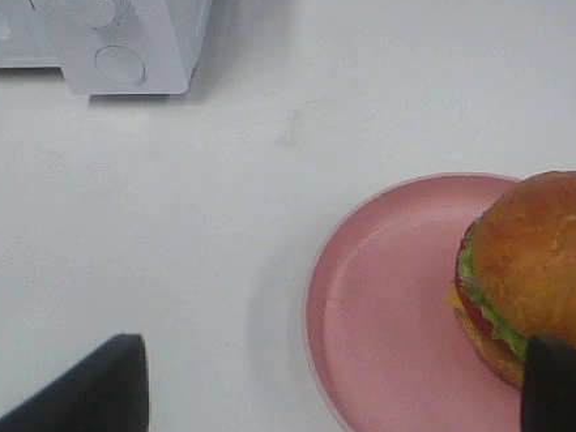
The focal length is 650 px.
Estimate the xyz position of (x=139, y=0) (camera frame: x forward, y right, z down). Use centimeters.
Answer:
(46.3, -10.3, -15.0)

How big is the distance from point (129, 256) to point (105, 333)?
0.058 metres

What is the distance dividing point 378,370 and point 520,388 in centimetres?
7.8

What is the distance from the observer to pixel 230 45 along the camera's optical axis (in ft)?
1.944

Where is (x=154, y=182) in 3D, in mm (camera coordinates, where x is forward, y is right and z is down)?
(490, -98, -25)

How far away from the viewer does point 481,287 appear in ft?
1.059

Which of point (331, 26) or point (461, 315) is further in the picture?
point (331, 26)

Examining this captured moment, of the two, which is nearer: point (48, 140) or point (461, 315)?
point (461, 315)

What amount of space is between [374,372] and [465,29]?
0.358 m

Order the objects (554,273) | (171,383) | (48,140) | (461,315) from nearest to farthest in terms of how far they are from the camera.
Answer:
1. (554,273)
2. (461,315)
3. (171,383)
4. (48,140)

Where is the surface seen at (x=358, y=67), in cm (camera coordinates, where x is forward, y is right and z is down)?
(56.0, 6.1, -12.9)

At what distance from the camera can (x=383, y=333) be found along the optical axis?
0.383 meters

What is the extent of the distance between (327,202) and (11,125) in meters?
0.267

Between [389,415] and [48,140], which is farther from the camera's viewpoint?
[48,140]

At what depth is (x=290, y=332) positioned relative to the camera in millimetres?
399

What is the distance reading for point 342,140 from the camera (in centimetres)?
50.4

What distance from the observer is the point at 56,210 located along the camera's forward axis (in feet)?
1.573

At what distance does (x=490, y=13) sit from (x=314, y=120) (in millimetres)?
217

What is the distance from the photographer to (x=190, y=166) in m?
0.498

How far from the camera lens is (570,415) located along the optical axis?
0.323ft

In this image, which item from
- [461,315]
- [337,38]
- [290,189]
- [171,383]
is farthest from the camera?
[337,38]

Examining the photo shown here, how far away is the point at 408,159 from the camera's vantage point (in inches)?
19.10

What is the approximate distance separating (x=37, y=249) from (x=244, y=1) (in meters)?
0.317
